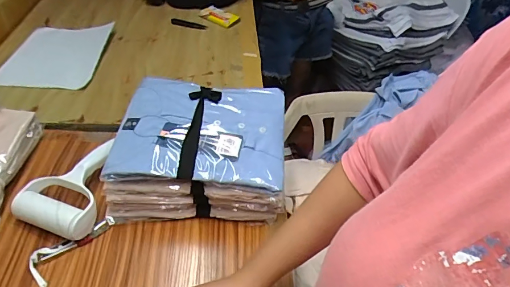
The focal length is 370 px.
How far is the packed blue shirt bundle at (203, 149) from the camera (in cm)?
58.8
